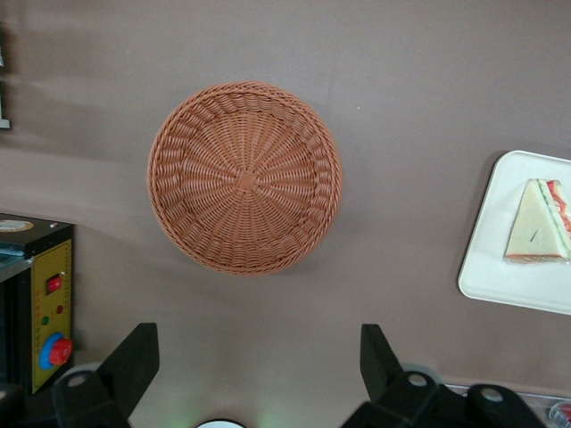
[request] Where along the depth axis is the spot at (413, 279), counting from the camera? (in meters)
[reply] Approximately 0.62 meters.
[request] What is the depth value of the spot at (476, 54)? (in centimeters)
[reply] 53 centimeters, roughly.
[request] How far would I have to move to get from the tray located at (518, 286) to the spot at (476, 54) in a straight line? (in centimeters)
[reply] Looks like 41 centimeters.
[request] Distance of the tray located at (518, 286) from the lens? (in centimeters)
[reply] I'd say 62 centimeters.
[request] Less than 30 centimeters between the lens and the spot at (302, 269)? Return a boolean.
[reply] false
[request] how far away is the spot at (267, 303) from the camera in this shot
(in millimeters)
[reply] About 625 millimeters.
